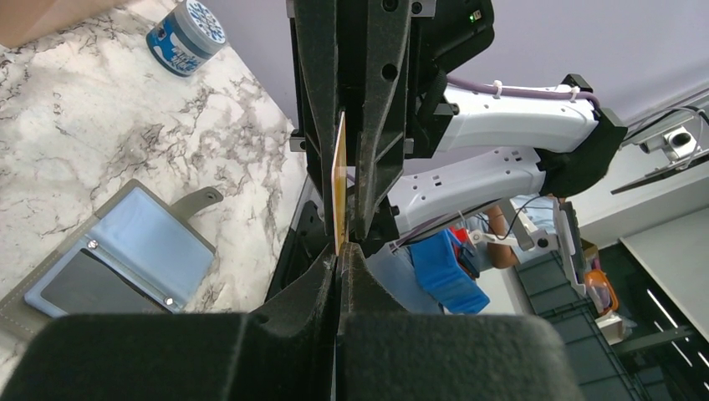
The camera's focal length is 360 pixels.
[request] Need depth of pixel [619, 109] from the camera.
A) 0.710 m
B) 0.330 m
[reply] A) 0.710 m
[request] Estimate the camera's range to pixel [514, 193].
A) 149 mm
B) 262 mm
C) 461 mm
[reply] C) 461 mm
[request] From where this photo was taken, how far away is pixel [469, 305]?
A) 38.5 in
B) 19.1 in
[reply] A) 38.5 in
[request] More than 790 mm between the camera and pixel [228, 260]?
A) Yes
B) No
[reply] B) No
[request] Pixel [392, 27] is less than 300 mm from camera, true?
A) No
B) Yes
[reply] B) Yes
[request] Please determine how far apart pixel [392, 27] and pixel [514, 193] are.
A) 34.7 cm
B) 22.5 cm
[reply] A) 34.7 cm
